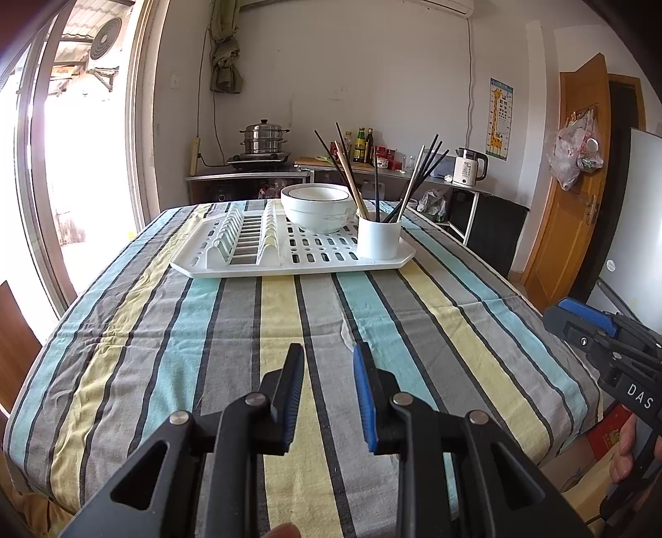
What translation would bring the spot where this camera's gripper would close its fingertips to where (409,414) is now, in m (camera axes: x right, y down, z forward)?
(0.025, 0.005, -0.062)

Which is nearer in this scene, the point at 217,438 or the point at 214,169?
the point at 217,438

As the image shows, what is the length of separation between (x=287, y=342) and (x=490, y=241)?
2014 mm

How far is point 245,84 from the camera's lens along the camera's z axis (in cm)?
131.5

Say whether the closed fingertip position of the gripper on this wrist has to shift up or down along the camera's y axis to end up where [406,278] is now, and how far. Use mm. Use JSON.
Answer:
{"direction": "up", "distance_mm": 44}

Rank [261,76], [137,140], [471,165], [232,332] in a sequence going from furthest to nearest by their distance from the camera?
1. [261,76]
2. [471,165]
3. [137,140]
4. [232,332]

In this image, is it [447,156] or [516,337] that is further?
[447,156]

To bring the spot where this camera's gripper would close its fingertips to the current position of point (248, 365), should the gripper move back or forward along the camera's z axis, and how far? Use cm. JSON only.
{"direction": "forward", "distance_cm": 8.8}

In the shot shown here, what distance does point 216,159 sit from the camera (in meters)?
1.532

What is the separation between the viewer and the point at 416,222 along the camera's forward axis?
614mm

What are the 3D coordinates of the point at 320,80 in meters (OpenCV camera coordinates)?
(-0.043, -1.395, 1.331)

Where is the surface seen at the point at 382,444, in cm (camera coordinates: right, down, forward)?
(1.6, 4.6, 6.2)

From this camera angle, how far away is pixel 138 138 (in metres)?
0.827

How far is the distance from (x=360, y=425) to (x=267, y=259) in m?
0.253

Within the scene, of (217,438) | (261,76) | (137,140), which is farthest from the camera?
(261,76)

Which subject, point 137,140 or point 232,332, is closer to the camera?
point 232,332

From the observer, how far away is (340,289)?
331 millimetres

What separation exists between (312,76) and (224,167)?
0.885m

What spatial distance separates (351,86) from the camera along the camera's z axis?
135.2cm

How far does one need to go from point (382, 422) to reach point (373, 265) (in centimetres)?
30.3

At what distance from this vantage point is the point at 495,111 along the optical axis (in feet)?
4.312

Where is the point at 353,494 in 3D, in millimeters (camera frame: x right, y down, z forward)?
(18, 140, 126)

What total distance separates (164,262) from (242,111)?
5.316ft

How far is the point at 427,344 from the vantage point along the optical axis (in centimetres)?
25.6

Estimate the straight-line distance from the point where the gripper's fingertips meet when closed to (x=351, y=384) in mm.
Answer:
98

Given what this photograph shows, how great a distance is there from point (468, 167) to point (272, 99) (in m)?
1.360

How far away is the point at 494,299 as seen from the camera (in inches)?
13.26
